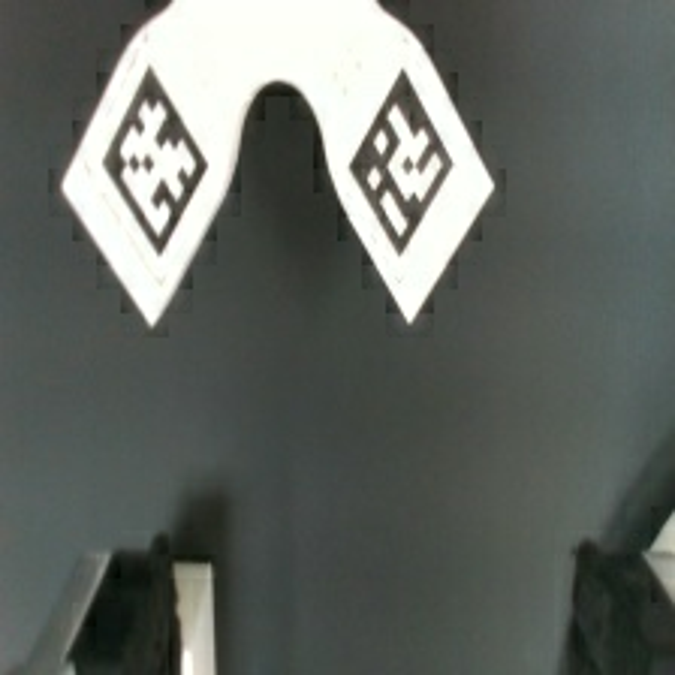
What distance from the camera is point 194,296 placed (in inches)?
6.77

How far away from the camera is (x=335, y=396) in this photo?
0.586 ft

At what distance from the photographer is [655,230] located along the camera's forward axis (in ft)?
0.560

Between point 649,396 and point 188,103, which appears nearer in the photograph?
point 188,103

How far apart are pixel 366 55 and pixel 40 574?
170mm

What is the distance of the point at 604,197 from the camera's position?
0.169 metres

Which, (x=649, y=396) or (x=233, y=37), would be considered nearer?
(x=233, y=37)

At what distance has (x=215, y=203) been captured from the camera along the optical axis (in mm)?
126

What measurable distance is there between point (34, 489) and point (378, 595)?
0.135 metres

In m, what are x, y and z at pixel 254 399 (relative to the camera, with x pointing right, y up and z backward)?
(-0.033, -0.014, -0.178)

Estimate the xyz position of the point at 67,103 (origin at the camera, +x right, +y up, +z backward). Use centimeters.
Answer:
(-9.3, 4.3, -16.1)

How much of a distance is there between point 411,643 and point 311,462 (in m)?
0.061

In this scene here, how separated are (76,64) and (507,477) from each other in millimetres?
175

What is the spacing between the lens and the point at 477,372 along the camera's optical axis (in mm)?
178

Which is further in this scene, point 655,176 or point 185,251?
point 655,176

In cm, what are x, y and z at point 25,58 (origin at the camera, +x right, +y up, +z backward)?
(-10.6, 5.1, -15.9)

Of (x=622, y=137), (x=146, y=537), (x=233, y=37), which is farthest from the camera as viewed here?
(x=146, y=537)

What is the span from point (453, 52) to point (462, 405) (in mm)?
72

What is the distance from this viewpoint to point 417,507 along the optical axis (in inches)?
7.34

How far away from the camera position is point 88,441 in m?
0.180

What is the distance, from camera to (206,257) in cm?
17.0

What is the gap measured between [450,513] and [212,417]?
0.094 m

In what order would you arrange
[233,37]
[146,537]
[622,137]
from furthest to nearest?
1. [146,537]
2. [622,137]
3. [233,37]
